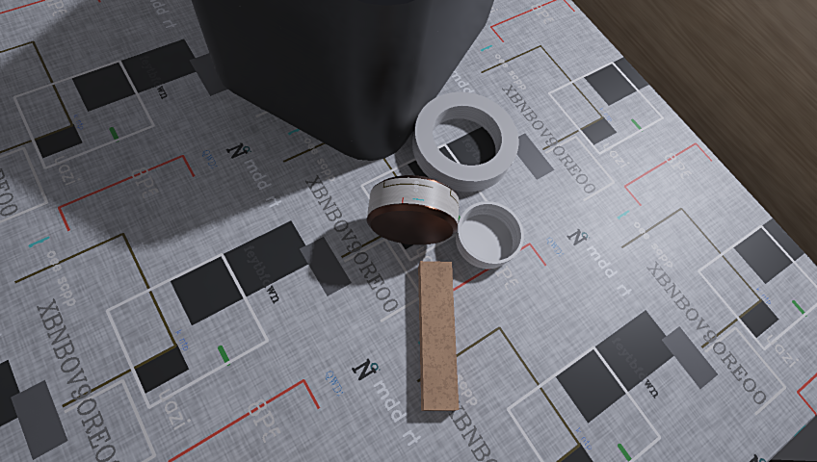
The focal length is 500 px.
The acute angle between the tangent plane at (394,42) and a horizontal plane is 90°.
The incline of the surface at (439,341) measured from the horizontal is 0°.
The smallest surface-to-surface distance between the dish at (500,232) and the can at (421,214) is 8mm.
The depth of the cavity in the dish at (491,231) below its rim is 21mm.
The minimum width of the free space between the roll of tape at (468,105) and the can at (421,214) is 37mm.
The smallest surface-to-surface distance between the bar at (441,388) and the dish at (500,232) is 16mm.
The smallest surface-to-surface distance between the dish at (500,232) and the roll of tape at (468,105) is 24mm.
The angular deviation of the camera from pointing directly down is 24°.
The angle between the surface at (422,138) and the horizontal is 1°.
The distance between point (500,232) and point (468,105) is 147mm.
